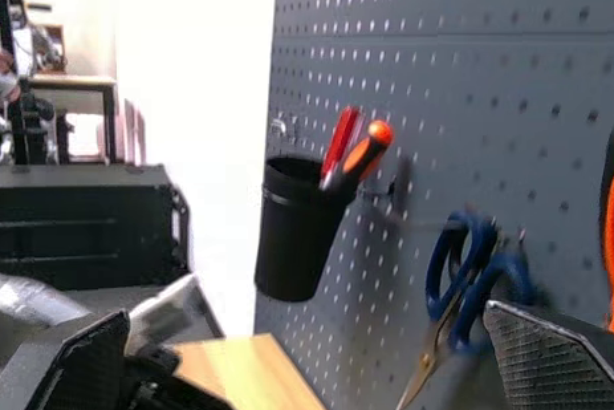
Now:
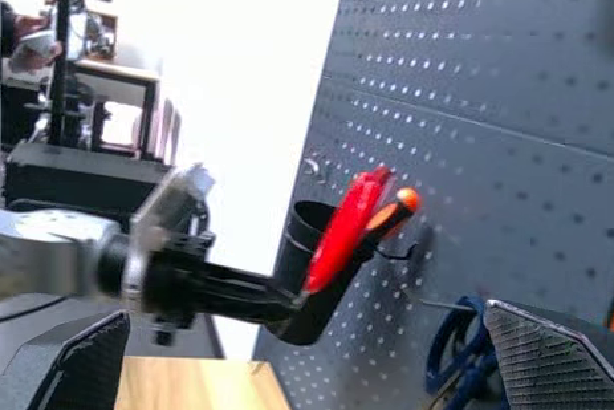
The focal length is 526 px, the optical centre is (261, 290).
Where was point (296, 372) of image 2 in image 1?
[299, 337]
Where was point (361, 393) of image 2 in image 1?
[367, 341]
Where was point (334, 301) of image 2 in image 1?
[325, 252]
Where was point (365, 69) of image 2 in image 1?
[315, 16]
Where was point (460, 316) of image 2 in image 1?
[452, 236]
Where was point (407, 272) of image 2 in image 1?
[392, 209]
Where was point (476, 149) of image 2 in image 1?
[440, 66]
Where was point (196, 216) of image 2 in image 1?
moved
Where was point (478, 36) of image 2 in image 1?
out of view
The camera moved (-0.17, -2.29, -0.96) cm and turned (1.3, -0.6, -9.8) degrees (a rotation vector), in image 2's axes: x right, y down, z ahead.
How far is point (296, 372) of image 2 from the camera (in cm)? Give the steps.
In image 1: (299, 337)
Lens distortion: small
With the camera's turn undone = (299, 337) rotated by (-1.3, 0.6, 9.8) degrees = (295, 355)
Parallax in y = 355 - 372 = -17 px
Pixels from centre = 355 - 290 = 65 px
Depth = (focal length * move down - pixels from centre * move ahead) / parallax = (526 * (-2.29) - 65 * (-0.96)) / (-17) = (-1204.54 - (-62.4)) / (-17) = -1142.14 / (-17) = 67.2 cm
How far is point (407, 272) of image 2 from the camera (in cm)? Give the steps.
In image 1: (392, 209)
Lens distortion: small
With the camera's turn undone = (392, 209) rotated by (-1.3, 0.6, 9.8) degrees = (408, 245)
Parallax in y = 245 - 272 = -27 px
Pixels from centre = 245 - 290 = -45 px
Depth = (focal length * move down - pixels from centre * move ahead) / parallax = (526 * (-2.29) - (-45) * (-0.96)) / (-27) = (-1204.54 - 43.2) / (-27) = -1247.74 / (-27) = 46.2 cm
